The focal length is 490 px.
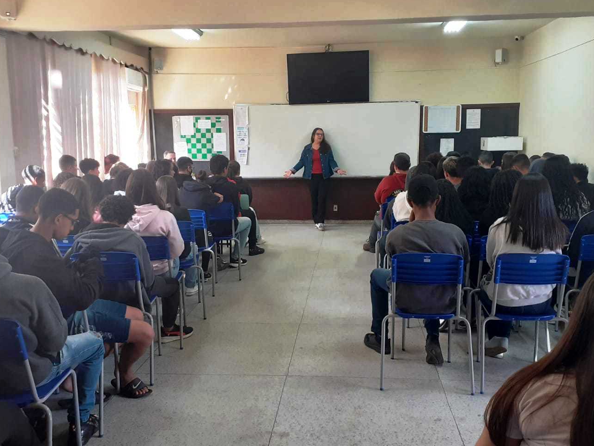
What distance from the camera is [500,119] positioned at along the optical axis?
8.09m

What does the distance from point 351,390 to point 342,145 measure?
578 centimetres

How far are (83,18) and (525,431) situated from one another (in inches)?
210

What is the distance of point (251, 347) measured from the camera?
11.7ft

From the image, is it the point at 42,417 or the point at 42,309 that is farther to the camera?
the point at 42,417

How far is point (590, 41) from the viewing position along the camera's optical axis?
18.1 ft

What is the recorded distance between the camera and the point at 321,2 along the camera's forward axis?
4.79m

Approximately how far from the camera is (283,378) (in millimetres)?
3084

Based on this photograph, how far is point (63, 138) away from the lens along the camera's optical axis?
590 cm

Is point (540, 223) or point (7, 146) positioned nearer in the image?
point (540, 223)

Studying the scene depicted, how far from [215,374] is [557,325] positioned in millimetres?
2565

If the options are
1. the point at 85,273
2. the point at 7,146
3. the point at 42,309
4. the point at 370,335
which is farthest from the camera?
the point at 7,146

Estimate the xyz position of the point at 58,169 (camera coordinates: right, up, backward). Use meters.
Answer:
(-2.81, 0.63, -5.83)

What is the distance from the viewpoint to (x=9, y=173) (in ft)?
16.8

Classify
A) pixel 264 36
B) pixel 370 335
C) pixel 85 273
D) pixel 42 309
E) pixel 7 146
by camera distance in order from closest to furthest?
1. pixel 42 309
2. pixel 85 273
3. pixel 370 335
4. pixel 7 146
5. pixel 264 36

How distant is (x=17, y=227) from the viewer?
2728 millimetres

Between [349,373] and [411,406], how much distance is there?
0.51 m

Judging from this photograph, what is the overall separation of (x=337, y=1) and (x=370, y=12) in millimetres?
344

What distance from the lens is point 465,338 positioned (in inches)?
146

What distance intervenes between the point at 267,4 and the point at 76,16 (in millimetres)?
1941

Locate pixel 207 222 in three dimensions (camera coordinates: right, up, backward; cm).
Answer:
(-93, 1, -515)

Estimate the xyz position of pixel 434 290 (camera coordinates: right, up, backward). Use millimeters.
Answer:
(820, -403, -2930)

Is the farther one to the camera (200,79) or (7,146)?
(200,79)
